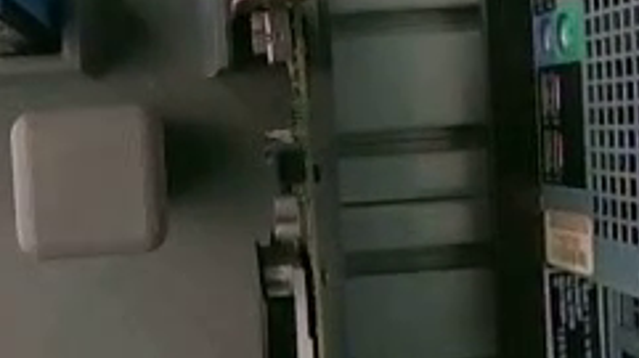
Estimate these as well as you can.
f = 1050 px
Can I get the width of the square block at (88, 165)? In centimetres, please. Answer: 2.9
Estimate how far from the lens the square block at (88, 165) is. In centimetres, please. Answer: 20.2
